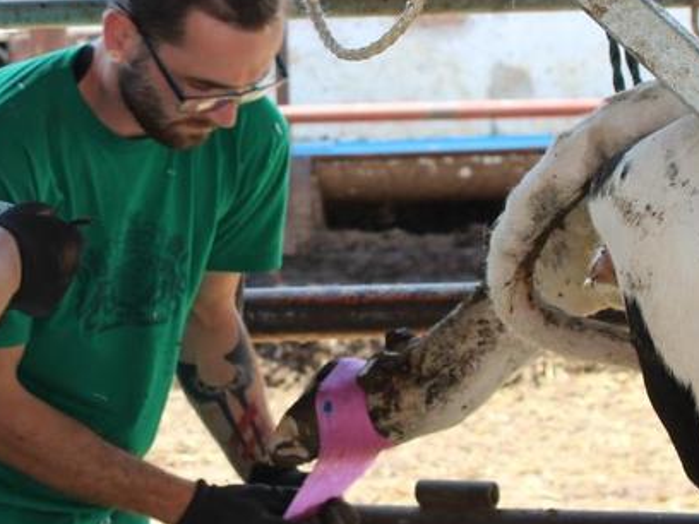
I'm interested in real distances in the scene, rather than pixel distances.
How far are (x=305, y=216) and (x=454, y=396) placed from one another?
7975 millimetres

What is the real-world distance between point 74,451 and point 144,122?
442 millimetres

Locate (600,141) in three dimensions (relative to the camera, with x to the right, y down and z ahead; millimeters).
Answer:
(237, -115, 1744)

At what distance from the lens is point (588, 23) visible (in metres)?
11.0

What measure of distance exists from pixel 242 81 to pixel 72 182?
257 millimetres

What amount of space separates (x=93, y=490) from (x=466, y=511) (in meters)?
0.67

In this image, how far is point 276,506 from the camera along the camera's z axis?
93.5 inches

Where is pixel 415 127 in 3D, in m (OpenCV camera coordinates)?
(0.40, -0.82, 11.07)

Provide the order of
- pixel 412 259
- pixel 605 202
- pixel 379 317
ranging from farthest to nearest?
pixel 412 259, pixel 379 317, pixel 605 202

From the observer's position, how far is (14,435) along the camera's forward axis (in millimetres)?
2200

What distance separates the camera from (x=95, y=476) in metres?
2.26

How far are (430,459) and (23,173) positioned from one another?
16.0 ft

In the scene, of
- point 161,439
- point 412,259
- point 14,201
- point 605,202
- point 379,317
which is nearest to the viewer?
point 605,202

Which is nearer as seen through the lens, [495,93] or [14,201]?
[14,201]

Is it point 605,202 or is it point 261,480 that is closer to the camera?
point 605,202

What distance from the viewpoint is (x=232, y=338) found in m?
2.63

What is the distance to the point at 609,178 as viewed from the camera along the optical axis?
1.66 metres

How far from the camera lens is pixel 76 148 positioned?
2.34 m

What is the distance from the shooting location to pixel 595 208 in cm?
167

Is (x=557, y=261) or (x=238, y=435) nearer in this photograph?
(x=557, y=261)

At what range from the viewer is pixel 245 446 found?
2.62 m

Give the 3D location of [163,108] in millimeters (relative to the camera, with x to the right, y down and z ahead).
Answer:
(-241, -199, 2340)

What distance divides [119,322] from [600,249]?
802 millimetres
